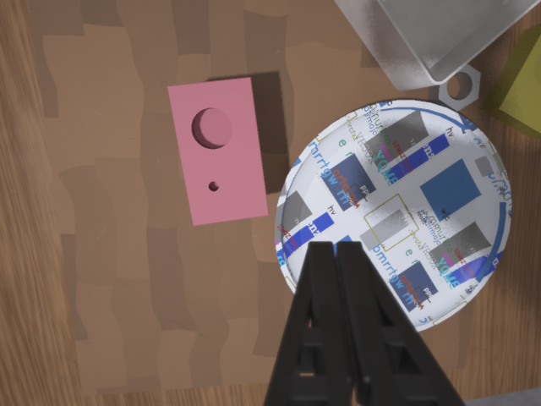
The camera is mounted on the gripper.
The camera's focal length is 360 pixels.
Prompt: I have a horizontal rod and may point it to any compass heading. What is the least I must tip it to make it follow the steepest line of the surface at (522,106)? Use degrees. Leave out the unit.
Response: 0

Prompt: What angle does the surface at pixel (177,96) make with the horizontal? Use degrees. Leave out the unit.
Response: 0

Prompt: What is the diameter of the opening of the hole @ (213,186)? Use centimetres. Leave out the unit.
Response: 0.6

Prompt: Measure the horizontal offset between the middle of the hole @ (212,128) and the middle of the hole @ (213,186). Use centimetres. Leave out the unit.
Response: 3.4

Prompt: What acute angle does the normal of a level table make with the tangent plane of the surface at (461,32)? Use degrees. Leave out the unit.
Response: 90

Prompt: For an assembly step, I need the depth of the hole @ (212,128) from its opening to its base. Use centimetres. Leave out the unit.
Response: 1.2

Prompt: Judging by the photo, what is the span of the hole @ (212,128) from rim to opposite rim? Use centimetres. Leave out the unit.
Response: 2.4

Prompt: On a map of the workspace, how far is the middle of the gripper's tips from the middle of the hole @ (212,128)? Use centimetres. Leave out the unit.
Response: 4.9

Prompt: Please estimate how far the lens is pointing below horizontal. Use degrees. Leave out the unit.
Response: 77

